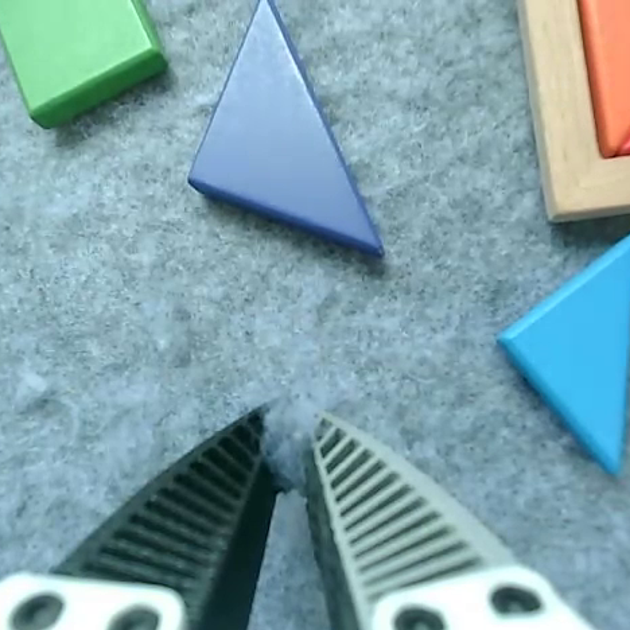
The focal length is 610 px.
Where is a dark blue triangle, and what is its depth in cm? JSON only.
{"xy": [269, 160], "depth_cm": 13.1}
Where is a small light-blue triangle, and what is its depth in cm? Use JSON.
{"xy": [570, 346], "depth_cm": 11.7}
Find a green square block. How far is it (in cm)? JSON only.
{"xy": [78, 53], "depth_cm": 14.2}
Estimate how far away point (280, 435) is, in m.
0.132
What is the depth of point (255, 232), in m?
0.140
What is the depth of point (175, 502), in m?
0.098
